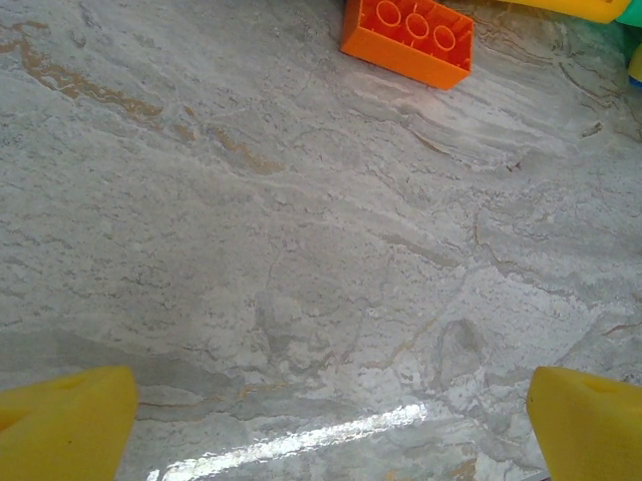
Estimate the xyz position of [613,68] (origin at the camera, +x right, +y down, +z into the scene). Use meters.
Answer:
(0.206, -0.124, 0.279)

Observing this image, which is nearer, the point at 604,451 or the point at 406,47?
the point at 604,451

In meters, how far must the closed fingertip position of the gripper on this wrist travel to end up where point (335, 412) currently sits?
0.088

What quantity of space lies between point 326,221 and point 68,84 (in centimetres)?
11.5

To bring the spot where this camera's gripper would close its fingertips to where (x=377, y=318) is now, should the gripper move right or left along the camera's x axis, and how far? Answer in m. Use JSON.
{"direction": "right", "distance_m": 0.023}

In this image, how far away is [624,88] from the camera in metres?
0.281

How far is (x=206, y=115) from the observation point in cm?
16.6

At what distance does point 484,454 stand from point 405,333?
0.077 m

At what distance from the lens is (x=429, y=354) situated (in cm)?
19.3

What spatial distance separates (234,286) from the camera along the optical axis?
0.531ft

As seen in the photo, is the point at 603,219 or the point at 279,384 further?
the point at 603,219

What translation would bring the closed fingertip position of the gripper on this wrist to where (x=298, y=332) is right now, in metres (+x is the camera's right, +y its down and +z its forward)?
(-0.013, 0.004, 0.077)

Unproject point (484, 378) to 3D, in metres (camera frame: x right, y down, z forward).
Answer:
(0.082, 0.071, 0.203)

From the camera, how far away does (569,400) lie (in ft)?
0.255

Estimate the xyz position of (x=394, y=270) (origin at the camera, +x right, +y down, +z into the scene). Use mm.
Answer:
(33, 14, 191)

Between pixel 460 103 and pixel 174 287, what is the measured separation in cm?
17.8

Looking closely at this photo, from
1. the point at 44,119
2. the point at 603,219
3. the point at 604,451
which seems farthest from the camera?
the point at 603,219

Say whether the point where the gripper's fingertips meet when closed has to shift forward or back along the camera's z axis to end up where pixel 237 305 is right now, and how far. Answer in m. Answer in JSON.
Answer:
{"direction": "forward", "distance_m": 0.068}

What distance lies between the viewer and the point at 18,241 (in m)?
0.136

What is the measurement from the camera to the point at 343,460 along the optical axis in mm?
170

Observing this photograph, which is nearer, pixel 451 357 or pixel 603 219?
pixel 451 357

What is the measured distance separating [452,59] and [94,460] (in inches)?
8.37

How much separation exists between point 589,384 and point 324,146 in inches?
5.51

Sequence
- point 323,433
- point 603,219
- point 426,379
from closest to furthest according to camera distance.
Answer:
1. point 323,433
2. point 426,379
3. point 603,219

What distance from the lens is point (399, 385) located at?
184 mm

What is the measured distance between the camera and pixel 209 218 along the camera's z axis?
16.1 centimetres

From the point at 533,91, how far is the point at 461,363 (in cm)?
17.3
